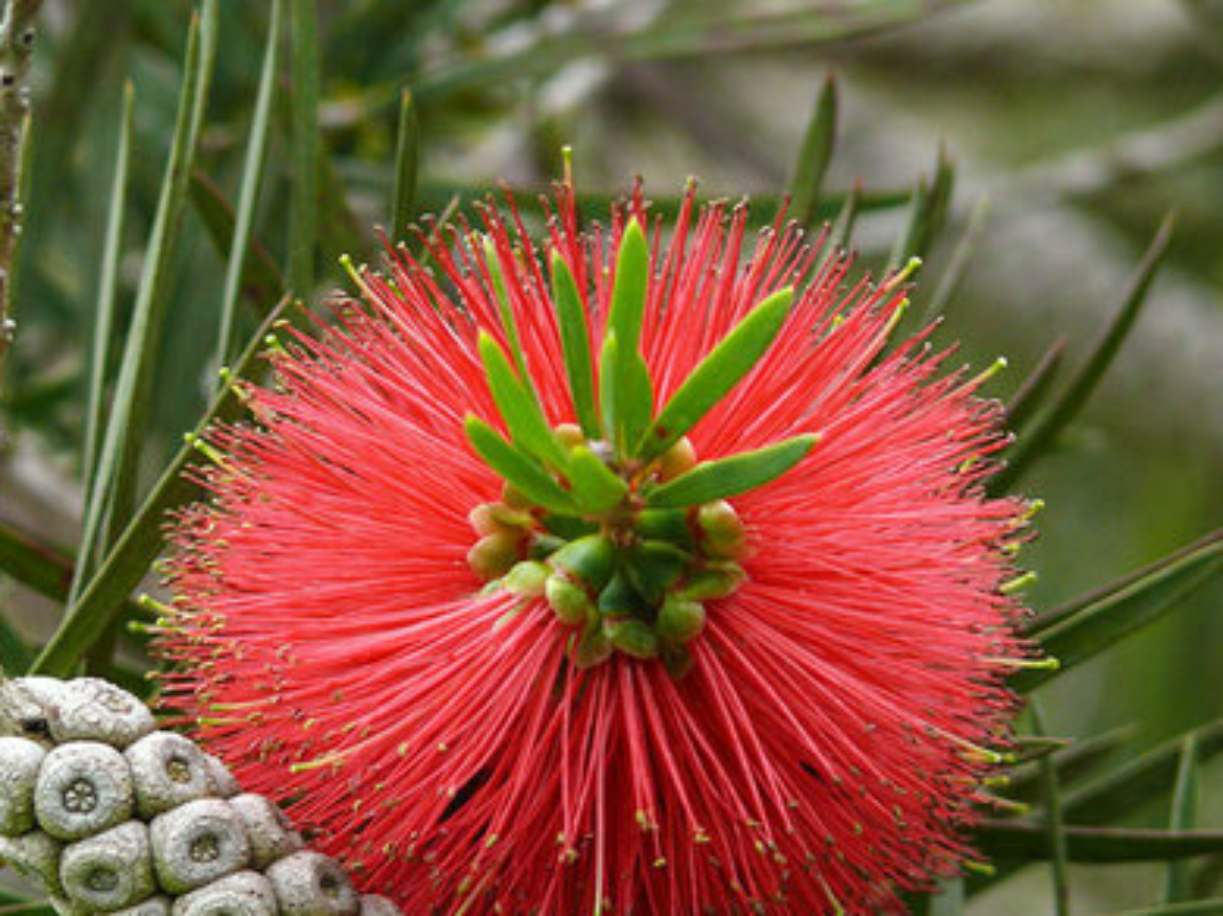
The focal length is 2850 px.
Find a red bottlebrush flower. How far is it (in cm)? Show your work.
Position in the image: (613, 603)
Edge pixels: (217, 465), (995, 741)
Apparent span = sqrt((995 - 217)^2 + (741 - 465)^2) = 826 px
Real span: about 5.8 cm
Depth = focal length * real span / apparent span = 2850 * 5.8 / 826 = 20.0 cm
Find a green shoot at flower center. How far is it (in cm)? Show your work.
Position in the image: (619, 475)
Edge pixels: (619, 650), (628, 224)
Apparent span = sqrt((628 - 619)^2 + (650 - 224)^2) = 426 px
Real span: about 2.9 cm
Depth = focal length * real span / apparent span = 2850 * 2.9 / 426 = 19.4 cm
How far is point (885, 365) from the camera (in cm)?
20.6
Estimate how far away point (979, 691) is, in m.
0.20
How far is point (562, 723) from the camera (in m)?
0.20
